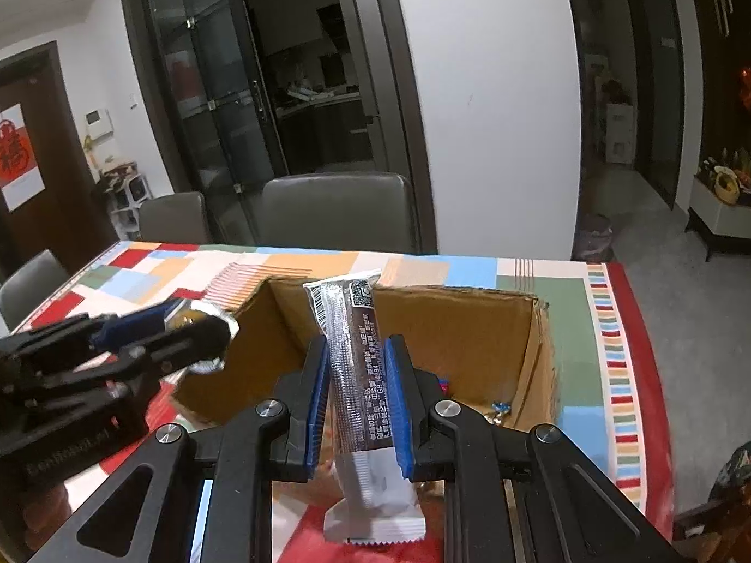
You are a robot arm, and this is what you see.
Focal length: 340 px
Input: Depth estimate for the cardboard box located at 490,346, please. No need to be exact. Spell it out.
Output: Twenty-five centimetres
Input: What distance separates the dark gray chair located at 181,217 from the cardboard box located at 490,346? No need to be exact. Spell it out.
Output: Eighty-nine centimetres
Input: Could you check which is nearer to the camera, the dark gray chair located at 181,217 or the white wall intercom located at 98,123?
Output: The dark gray chair
